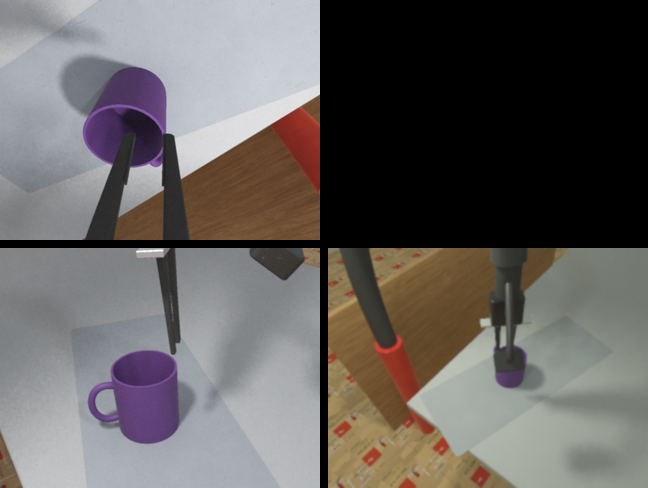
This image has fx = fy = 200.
> How far from the camera would you say the mug at (123, 120) is (m)?
0.297 m.
> Estimate the camera's range to the point at (41, 196). Give it in m.
0.446 m.
> So how far away from us is the point at (116, 24) in this picture (m)?
0.231 m.
> How far apart are the point at (191, 90) and the mug at (123, 120) in real space, point to point (m)?
0.111 m.
> Quick one: depth of the point at (31, 159) (m)?
0.373 m.
> Which is closer: the point at (227, 71), the point at (29, 213)?
The point at (227, 71).
